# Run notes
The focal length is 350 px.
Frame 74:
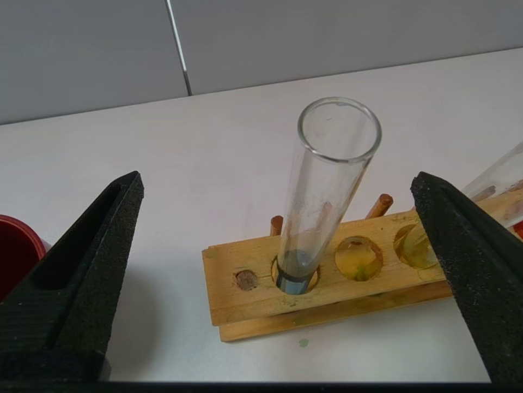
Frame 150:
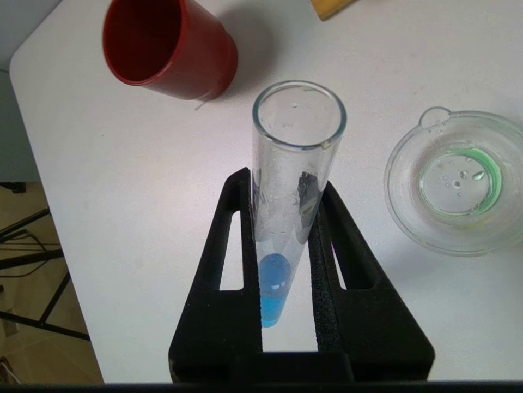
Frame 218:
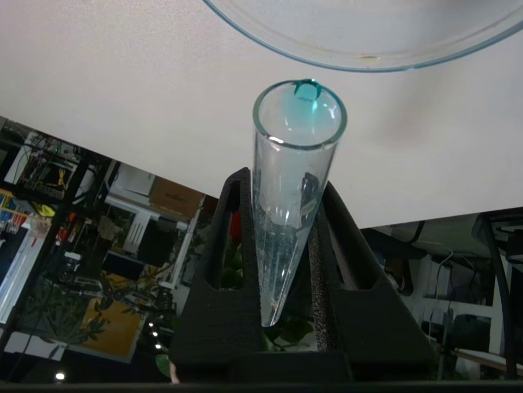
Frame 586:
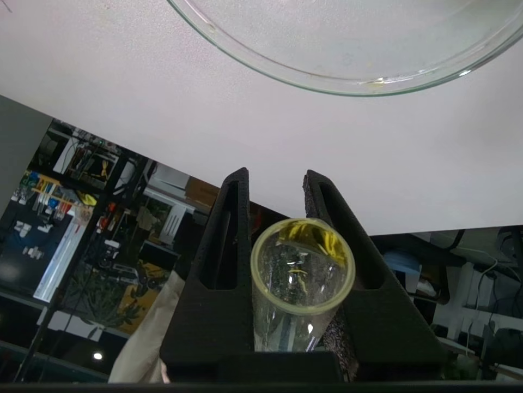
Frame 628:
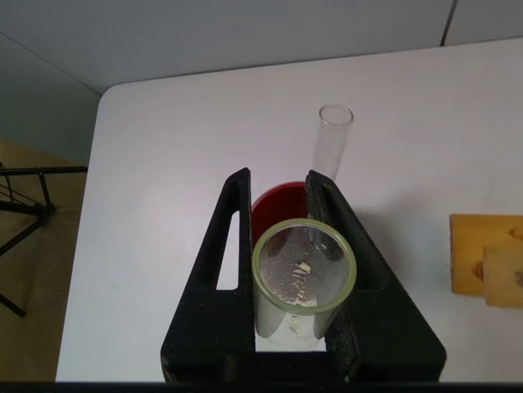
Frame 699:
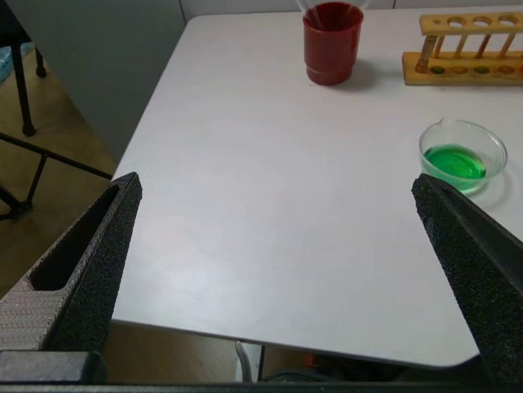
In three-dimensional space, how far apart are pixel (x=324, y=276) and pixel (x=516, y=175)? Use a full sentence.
Pixel (x=324, y=276) and pixel (x=516, y=175) are 0.259 m apart.
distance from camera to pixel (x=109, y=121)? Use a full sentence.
The range from the camera to pixel (x=109, y=121) is 1.063 m.
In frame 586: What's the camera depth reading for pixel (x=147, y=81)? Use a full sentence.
The distance between the lens and pixel (x=147, y=81) is 0.253 m.
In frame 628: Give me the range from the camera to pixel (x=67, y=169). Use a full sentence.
The range from the camera to pixel (x=67, y=169) is 1.246 m.
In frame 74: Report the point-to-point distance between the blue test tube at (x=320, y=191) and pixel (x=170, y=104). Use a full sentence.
The distance of the blue test tube at (x=320, y=191) from pixel (x=170, y=104) is about 0.272 m.
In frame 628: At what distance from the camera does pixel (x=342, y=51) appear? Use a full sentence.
Pixel (x=342, y=51) is at a depth of 0.349 m.
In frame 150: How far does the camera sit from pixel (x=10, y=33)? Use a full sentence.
The camera is separated from pixel (x=10, y=33) by 0.436 m.
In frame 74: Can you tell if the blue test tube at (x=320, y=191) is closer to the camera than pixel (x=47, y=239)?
Yes.
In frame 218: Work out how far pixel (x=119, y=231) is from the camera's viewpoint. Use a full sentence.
The camera's distance to pixel (x=119, y=231) comes out to 2.754 m.
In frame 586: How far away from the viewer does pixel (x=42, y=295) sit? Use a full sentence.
The camera's distance to pixel (x=42, y=295) comes out to 3.006 m.
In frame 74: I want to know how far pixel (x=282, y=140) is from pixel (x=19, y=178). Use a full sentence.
The straight-line distance between pixel (x=282, y=140) and pixel (x=19, y=178) is 0.231 m.
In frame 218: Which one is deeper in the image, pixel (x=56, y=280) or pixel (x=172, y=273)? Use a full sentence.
From the camera's viewpoint, the farther of pixel (x=172, y=273) and pixel (x=56, y=280) is pixel (x=172, y=273).
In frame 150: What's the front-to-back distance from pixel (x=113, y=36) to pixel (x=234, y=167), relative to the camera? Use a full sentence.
The depth of pixel (x=234, y=167) minus the depth of pixel (x=113, y=36) comes out to 0.054 m.
